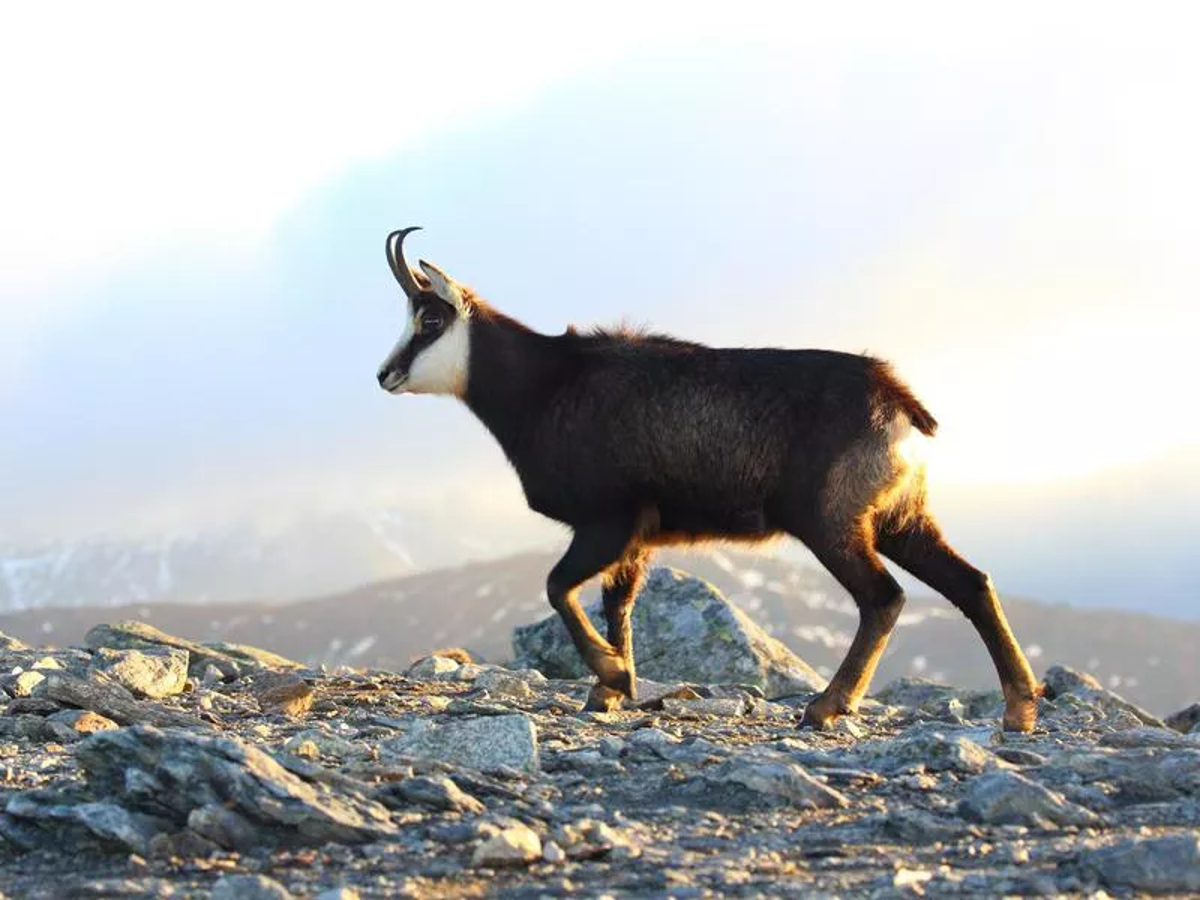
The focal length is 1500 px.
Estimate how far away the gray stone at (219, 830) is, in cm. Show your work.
Edges: (191, 811), (260, 845)
Real size ≈ 36.8 cm
Size in the image = √((260 - 191)² + (845 - 811)²) = 77 px
Depth = focal length · real size / size in the image = 1500 · 36.8 / 77 = 716.9 cm
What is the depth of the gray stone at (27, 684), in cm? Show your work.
Edges: (3, 686), (43, 681)
Real size ≈ 36.4 cm
Size in the image = √((43 - 3)² + (686 - 681)²) = 40 px
Depth = focal length · real size / size in the image = 1500 · 36.4 / 40 = 1365.0 cm
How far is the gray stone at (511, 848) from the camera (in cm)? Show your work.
Edges: (473, 852), (542, 846)
Real size ≈ 31.4 cm
Size in the image = √((542 - 473)² + (852 - 846)²) = 69 px
Depth = focal length · real size / size in the image = 1500 · 31.4 / 69 = 682.6 cm
